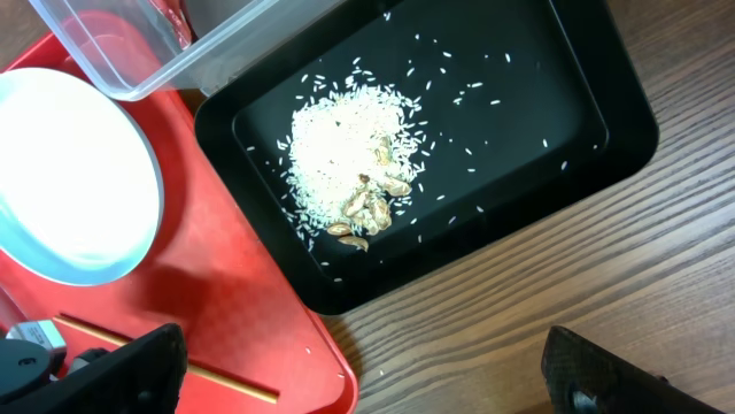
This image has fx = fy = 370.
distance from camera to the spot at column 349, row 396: 34.4 cm
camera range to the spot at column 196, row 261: 33.7 cm
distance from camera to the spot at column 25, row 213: 34.0 cm
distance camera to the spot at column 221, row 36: 18.4 cm
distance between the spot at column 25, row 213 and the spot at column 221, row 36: 30.1 cm
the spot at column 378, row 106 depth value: 28.0 cm
